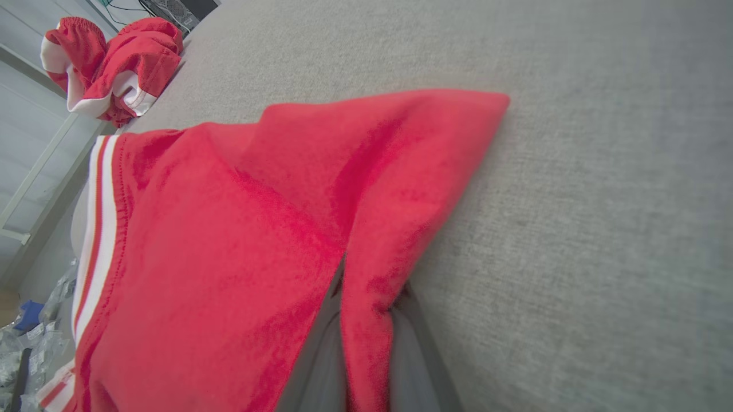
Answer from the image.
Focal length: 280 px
The camera's distance to the point at column 457, row 218 comes out to nine centimetres.
The camera's distance to the red cloth at pixel column 229, row 229 comes out to eleven centimetres.
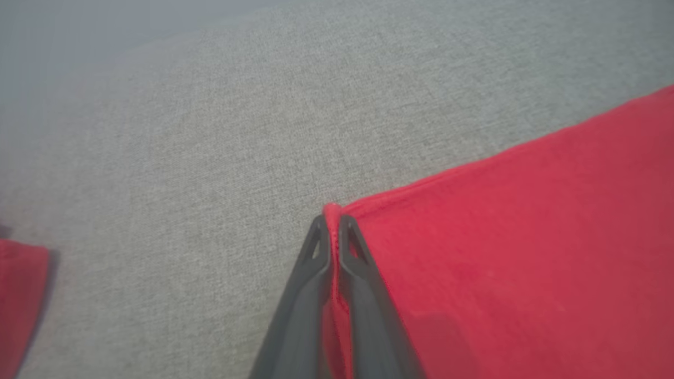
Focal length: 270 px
The camera's distance to the garment at pixel column 512, row 242 comes out to nine centimetres.
The camera's distance to the point at column 630, row 185 comes out to ten centimetres.
